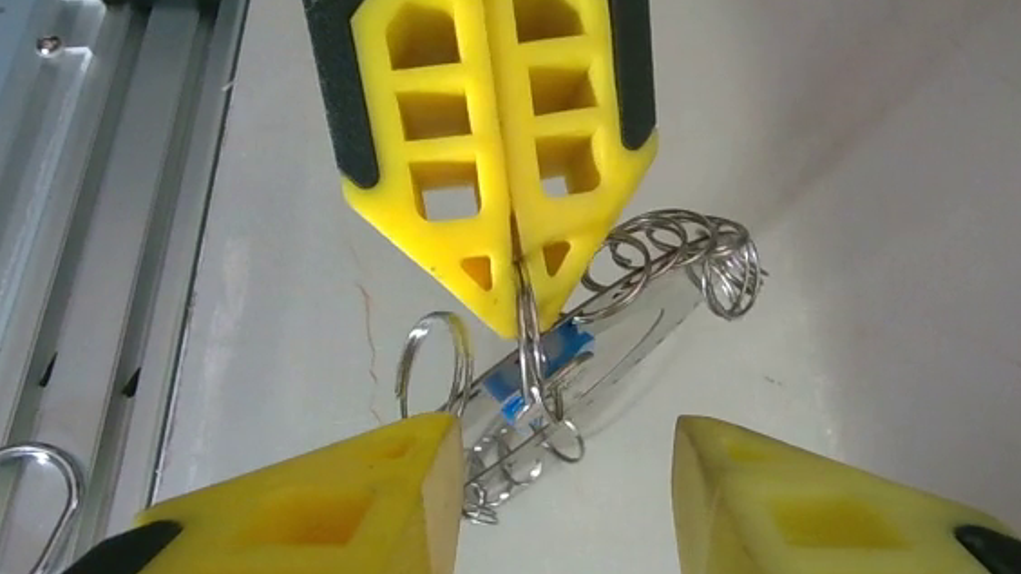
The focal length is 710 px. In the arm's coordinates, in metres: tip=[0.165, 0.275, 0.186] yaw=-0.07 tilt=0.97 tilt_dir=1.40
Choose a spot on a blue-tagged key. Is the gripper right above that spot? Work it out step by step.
Blue-tagged key: pixel (542, 366)
Spot straight below the gripper: (492, 529)
Error right in the picture ≈ -0.002 m
Error up in the picture ≈ 0.016 m
Picture right, in the arm's axes = (cos(yaw), sin(yaw)) = (cos(-0.07), sin(-0.07)) = (0.998, -0.070)
Picture up, in the arm's axes = (-sin(yaw), cos(yaw)) = (0.070, 0.998)
Move = error right · picture right + error up · picture up = -0.002 · (0.998, -0.070) + 0.016 · (0.070, 0.998) = (-0.001, 0.016) m
Target = tip + move = (0.165, 0.275) + (-0.001, 0.016) = (0.164, 0.291) m
Length of the move = √((-0.001)² + 0.016²) = 0.016 m
Lined up (within 0.02 m)? 0.016 < 0.02, so yes
